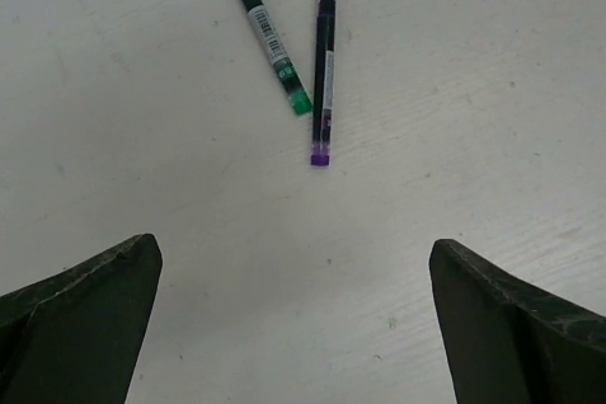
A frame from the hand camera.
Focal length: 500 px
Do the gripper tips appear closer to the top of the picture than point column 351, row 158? No
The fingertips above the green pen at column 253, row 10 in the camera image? No
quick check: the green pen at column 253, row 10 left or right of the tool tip Left
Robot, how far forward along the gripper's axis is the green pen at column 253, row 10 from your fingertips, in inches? Around 5.9 inches
